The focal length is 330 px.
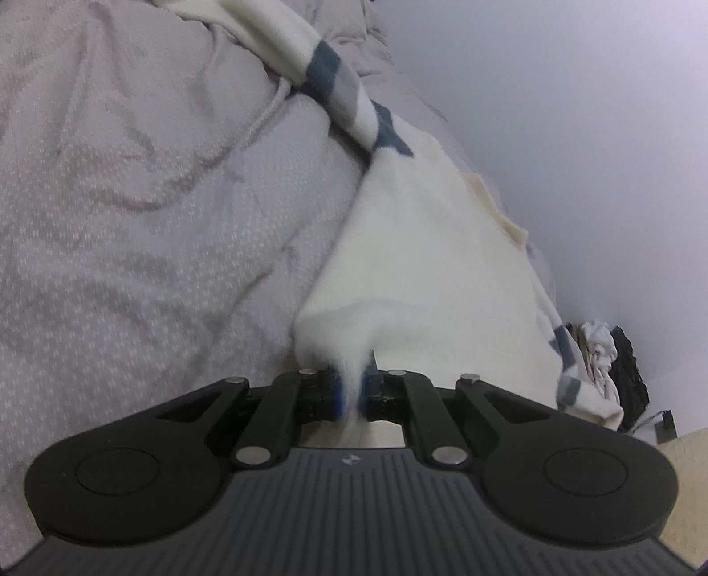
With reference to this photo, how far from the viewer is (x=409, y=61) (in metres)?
1.155

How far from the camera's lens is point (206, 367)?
176mm

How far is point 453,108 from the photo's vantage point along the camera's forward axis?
1148 mm

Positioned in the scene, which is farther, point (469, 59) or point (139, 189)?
point (469, 59)

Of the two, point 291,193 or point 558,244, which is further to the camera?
point 558,244

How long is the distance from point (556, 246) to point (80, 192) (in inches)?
53.49

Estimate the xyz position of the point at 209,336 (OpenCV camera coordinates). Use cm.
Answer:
(-7.3, 2.4, 15.7)

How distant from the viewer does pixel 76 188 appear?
134mm

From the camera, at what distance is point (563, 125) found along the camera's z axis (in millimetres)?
947

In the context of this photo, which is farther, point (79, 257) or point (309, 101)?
point (309, 101)

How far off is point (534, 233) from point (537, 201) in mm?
125

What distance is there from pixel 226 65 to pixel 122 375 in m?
0.332

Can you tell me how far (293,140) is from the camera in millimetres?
267

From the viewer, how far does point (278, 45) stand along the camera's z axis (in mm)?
322

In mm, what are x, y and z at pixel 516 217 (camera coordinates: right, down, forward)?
(626, -271, 1174)

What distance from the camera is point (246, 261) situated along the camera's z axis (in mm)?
182

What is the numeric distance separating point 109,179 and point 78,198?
0.089ft

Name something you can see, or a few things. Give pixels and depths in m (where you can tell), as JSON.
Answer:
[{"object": "thin cord", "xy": [264, 119]}, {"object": "grey bedspread", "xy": [143, 212], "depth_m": 0.166}, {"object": "pale wall", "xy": [576, 109], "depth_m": 0.896}, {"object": "cream garment", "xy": [420, 248]}]
